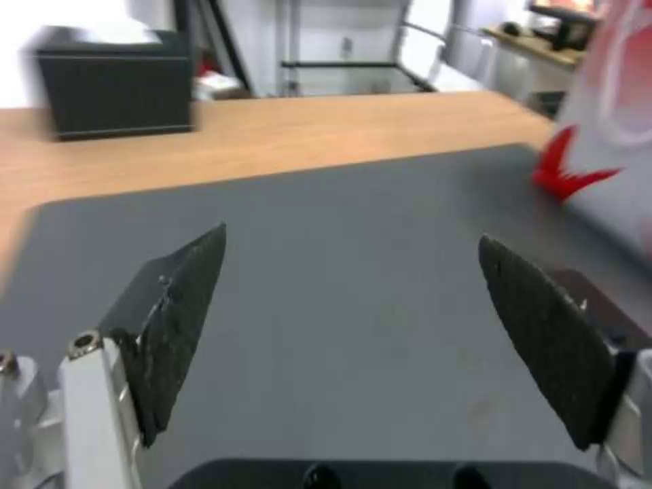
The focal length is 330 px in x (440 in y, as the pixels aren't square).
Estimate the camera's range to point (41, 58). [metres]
0.415 m
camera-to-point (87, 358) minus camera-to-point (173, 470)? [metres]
-0.137 m
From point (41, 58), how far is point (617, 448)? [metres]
0.589 m
